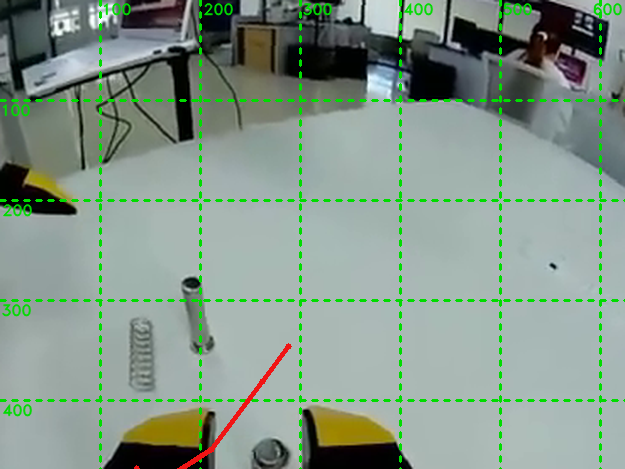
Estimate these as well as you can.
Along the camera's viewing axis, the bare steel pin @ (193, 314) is 0.200 metres out.
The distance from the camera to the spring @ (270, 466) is 0.121 metres.
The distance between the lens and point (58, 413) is 0.160 metres.
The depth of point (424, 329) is 0.256 metres.
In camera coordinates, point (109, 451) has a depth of 0.151 metres.
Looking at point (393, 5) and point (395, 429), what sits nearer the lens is point (395, 429).
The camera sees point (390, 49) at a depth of 4.630 metres.
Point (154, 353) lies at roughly 0.215 metres from the camera.
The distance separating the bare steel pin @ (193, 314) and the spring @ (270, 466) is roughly 0.107 metres.
